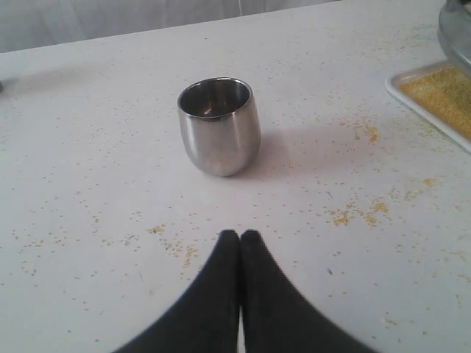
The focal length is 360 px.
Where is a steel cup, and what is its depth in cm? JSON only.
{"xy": [219, 126], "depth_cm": 30.5}
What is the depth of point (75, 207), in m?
0.35
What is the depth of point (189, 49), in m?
0.59
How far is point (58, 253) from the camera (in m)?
0.31
